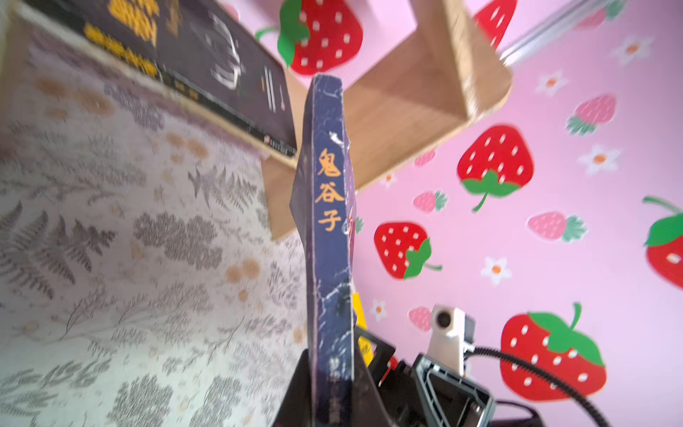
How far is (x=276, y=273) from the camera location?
0.505 m

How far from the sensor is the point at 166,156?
15.98 inches

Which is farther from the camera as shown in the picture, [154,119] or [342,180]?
[154,119]

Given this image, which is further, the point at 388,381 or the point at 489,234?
the point at 489,234

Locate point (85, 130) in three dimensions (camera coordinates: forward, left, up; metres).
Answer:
(0.325, 0.335, 0.121)

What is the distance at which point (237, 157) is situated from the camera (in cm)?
54.6

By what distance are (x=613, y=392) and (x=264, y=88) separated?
2.573ft

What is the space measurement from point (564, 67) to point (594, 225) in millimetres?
369

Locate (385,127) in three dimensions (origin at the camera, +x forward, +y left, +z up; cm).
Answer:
(41.0, -9.3, 15.5)

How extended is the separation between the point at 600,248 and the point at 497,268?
7.28 inches

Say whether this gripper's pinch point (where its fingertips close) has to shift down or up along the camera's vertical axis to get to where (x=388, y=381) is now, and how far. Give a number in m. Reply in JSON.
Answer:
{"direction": "down", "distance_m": 0.133}

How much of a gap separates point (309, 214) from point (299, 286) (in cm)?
48.2

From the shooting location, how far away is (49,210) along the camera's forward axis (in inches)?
10.54

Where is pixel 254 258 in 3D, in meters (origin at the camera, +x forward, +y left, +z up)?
(0.472, 0.153, -0.063)

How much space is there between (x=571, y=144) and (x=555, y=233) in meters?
0.196

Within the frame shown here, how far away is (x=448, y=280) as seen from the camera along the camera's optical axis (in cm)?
65.0

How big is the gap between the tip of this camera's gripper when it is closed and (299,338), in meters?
0.428

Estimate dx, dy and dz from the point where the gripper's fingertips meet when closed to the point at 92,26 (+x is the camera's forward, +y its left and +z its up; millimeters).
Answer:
(53, 146, 165)

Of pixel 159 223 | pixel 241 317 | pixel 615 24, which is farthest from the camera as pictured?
pixel 615 24

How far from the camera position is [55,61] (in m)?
0.330

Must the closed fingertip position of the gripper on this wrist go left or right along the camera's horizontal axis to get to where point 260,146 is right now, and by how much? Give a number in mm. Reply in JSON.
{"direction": "left", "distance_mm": 80}

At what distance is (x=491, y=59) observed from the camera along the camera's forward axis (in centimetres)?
31.8

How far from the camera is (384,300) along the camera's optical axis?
74.5cm

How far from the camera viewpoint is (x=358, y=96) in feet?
1.496

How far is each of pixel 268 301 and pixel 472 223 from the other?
0.548 metres

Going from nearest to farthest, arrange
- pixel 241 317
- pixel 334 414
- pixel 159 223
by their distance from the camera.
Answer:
pixel 334 414
pixel 159 223
pixel 241 317
